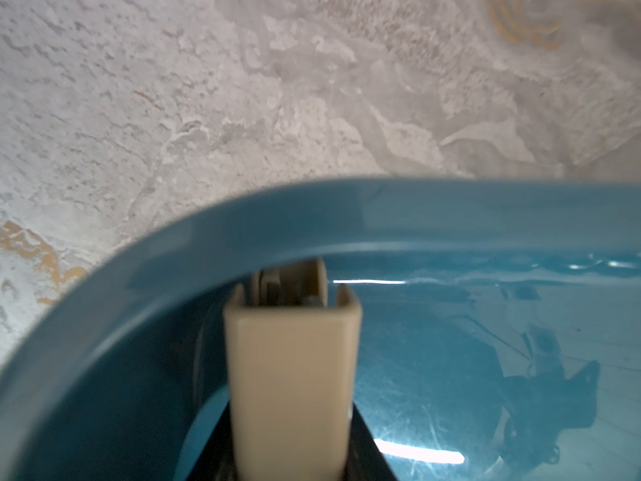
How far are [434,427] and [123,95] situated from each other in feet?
0.544

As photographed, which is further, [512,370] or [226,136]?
[512,370]

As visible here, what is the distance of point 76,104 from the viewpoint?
8.1cm

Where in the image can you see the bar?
(288,375)

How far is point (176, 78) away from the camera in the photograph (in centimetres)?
8.4

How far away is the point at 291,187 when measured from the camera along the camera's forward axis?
96 millimetres

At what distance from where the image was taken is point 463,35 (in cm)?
9.8

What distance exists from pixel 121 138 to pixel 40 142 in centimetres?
2.7

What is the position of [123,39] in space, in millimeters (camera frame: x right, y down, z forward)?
(-63, -61, 81)

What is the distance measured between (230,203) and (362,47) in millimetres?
66

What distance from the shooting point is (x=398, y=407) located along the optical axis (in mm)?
114

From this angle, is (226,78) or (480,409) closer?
(226,78)

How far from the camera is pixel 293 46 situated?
89 mm

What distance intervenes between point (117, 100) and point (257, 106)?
0.046 metres

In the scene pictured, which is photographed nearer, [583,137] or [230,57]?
[230,57]

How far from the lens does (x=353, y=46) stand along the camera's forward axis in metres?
0.092

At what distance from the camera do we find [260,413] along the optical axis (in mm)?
59

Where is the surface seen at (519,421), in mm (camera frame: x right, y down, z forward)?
(81, 70, 121)
